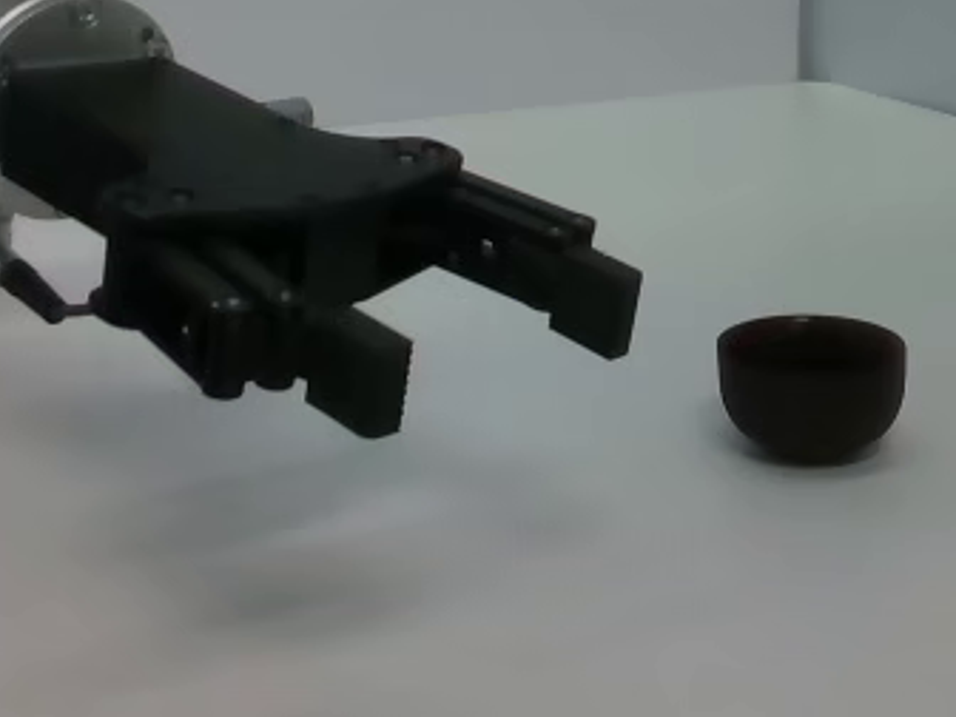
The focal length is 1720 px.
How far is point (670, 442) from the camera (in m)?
0.469
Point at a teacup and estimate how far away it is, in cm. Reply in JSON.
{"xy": [809, 385], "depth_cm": 44.6}
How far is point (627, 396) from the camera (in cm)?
50.3
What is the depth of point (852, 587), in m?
0.387
